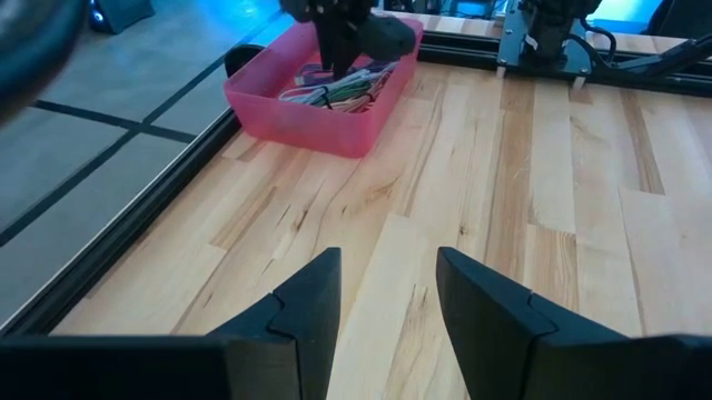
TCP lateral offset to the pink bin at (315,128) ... 2.4 in to the left
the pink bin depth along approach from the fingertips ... 12.4 in
